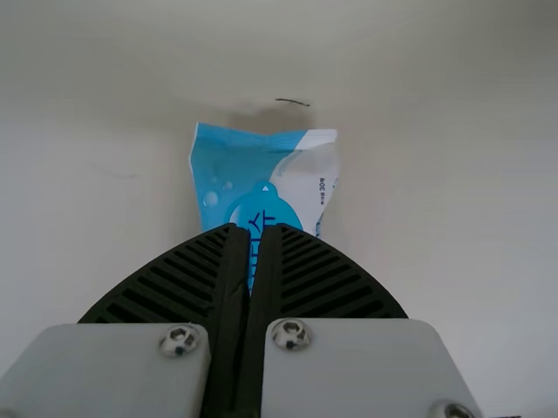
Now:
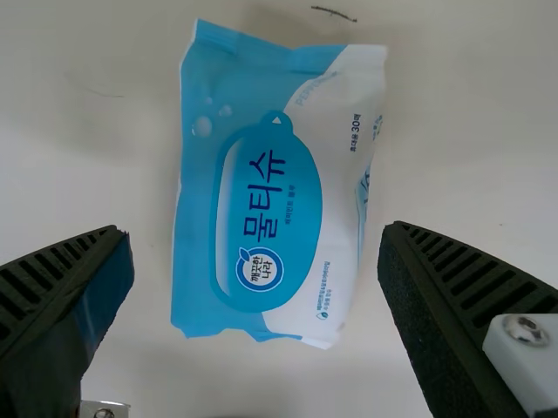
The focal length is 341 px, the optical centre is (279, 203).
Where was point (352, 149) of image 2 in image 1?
[322, 203]
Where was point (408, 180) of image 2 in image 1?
[368, 216]
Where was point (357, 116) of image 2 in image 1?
[322, 179]
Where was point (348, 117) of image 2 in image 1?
[316, 180]
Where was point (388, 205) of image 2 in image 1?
[356, 237]
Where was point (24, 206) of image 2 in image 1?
[60, 279]
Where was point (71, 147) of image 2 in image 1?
[98, 225]
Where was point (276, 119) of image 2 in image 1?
[265, 188]
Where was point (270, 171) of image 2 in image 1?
[264, 226]
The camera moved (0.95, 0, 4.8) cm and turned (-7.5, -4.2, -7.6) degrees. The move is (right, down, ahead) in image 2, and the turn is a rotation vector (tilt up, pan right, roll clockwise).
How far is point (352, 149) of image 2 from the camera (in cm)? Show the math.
Same point in image 1: (322, 203)
Lens distortion: small
Corrected for the turn = (322, 203) rotated by (7.5, 4.2, 7.6) degrees = (351, 165)
Disparity in y = 165 - 149 = 16 px
Pixels from centre = 165 - 203 = -38 px
Depth = (focal length · move down - pixels from centre · move ahead) / disparity = (341 · 0 - (-38) · 4.8) / 16 = (0 - (-182.4)) / 16 = 182.4 / 16 = 11.4 cm
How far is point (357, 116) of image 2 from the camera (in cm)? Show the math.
Same point in image 1: (322, 179)
Lens distortion: small
Corrected for the turn = (322, 179) rotated by (7.5, 4.2, 7.6) degrees = (355, 141)
Disparity in y = 141 - 116 = 25 px
Pixels from centre = 141 - 203 = -62 px
Depth = (focal length · move down - pixels from centre · move ahead) / disparity = (341 · 0 - (-62) · 4.8) / 25 = (0 - (-297.6)) / 25 = 297.6 / 25 = 11.9 cm
